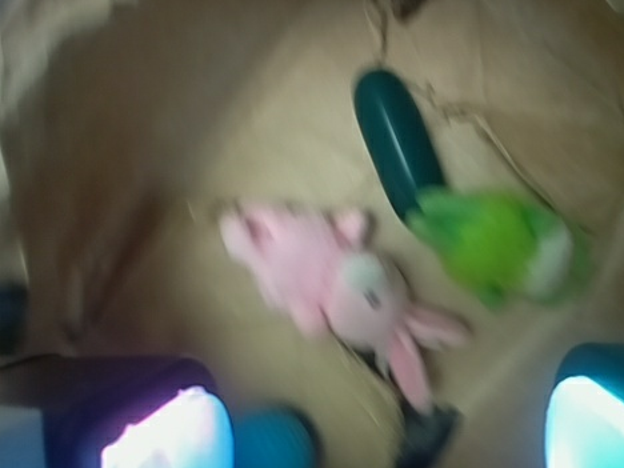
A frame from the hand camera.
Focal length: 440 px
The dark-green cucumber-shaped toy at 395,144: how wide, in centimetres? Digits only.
2.6
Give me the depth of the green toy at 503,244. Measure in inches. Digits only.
6.6
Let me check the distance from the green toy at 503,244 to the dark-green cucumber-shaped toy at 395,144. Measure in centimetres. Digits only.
5.8
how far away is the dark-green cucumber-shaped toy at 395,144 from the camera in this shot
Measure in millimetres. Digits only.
179
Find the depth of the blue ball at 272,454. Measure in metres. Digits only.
0.177
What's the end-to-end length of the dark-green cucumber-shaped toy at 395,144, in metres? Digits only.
0.057
